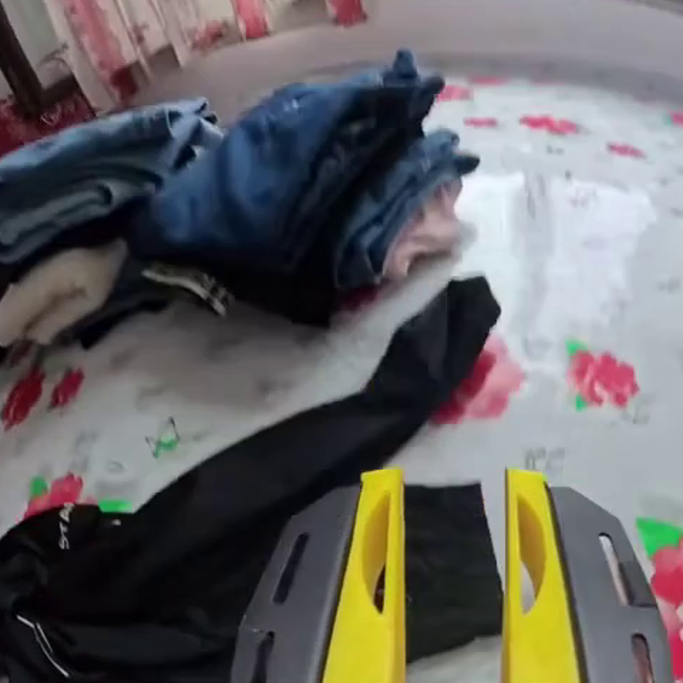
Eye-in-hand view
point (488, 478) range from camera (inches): 12
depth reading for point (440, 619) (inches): 9
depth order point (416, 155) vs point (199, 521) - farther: point (416, 155)
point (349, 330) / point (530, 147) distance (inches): 22
